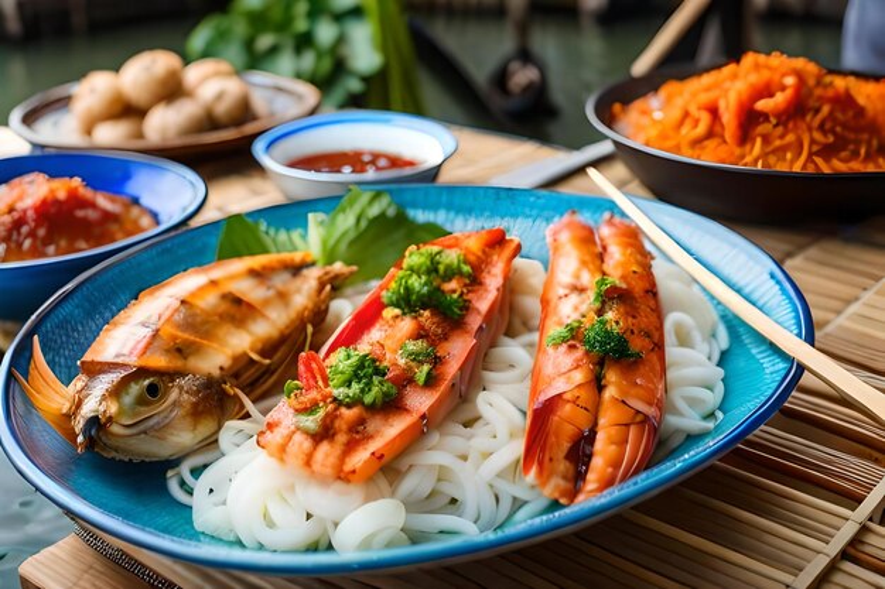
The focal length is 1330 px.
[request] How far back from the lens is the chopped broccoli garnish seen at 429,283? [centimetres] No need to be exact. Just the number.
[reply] 51
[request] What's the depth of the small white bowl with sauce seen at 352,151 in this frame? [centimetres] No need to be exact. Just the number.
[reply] 72
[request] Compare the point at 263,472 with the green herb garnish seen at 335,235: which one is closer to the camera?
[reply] point at 263,472
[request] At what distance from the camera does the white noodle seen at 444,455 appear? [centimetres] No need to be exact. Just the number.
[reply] 46
